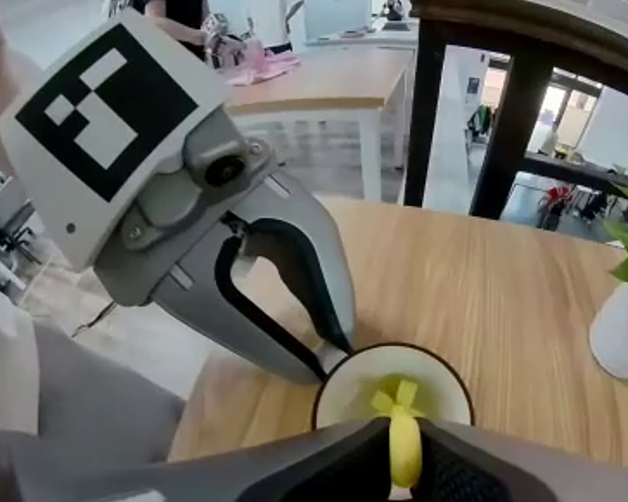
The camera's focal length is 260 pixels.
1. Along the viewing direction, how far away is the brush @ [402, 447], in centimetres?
The camera is 7.2 cm from the brush @ [402, 447].
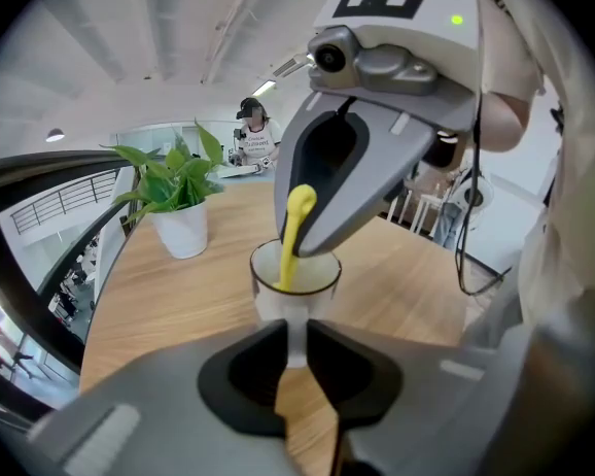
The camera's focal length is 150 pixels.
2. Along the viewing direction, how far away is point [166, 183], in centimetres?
The camera is 21.5 cm from point [166, 183].
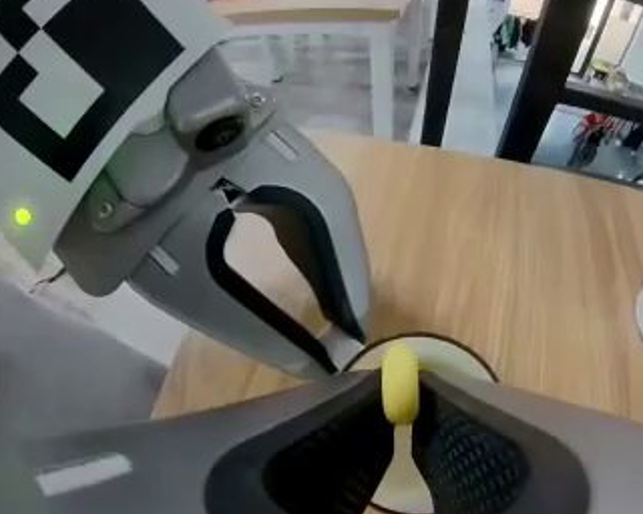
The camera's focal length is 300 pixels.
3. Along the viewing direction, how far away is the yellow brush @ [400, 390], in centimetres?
The camera is 8.9 cm from the yellow brush @ [400, 390].
